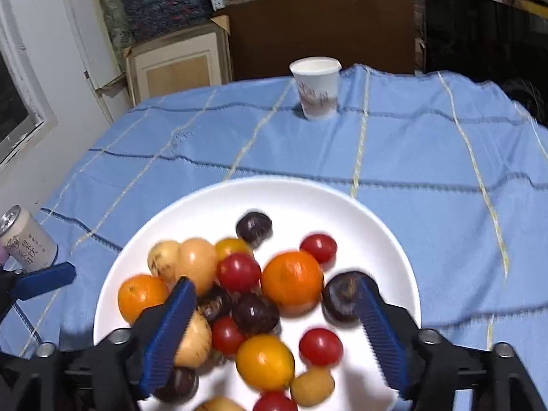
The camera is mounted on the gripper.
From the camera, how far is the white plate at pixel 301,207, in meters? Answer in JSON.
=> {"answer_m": 0.260}
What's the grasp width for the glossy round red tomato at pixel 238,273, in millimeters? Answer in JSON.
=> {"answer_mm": 30}
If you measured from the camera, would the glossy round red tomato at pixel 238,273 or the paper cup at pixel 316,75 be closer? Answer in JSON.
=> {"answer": "glossy round red tomato"}
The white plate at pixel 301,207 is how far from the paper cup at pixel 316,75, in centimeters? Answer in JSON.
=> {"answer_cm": 20.5}
